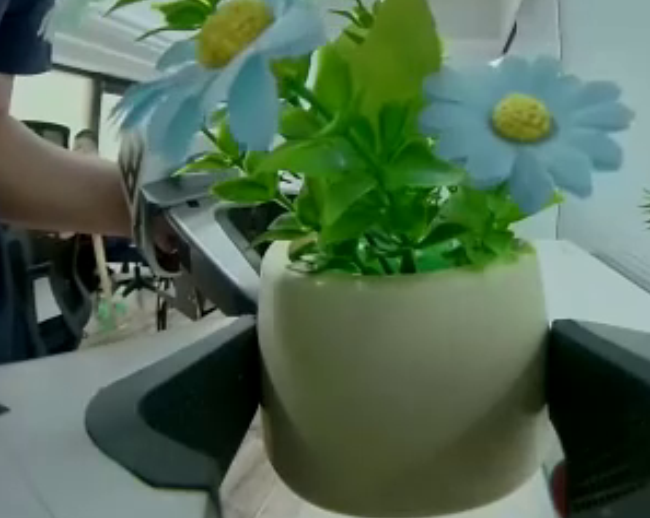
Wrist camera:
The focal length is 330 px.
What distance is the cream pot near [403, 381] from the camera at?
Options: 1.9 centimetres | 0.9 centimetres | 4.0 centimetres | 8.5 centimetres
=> 8.5 centimetres
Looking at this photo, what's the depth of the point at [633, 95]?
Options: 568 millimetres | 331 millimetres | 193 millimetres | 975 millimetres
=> 568 millimetres
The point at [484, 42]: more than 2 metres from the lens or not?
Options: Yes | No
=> Yes
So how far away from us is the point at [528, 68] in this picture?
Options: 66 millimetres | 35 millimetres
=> 66 millimetres
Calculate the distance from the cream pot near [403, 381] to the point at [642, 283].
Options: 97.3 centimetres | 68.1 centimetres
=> 97.3 centimetres
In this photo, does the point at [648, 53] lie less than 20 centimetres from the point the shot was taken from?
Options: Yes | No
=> No
